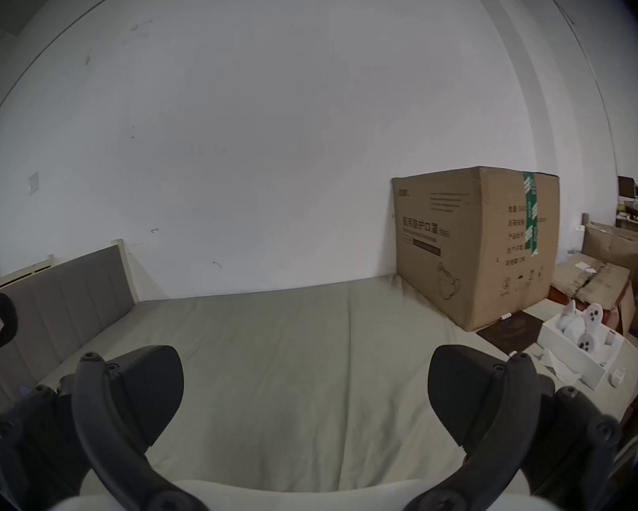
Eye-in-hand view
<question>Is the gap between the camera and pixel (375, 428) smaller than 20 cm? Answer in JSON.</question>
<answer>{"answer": false}</answer>
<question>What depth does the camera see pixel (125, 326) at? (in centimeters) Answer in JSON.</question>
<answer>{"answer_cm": 73.5}</answer>
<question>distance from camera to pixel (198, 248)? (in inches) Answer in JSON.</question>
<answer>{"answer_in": 40.2}</answer>
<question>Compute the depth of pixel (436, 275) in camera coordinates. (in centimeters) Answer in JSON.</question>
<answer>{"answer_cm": 77.5}</answer>
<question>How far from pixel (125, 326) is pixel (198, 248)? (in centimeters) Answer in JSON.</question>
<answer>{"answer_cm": 53.8}</answer>
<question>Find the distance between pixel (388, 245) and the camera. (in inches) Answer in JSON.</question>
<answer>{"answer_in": 44.7}</answer>
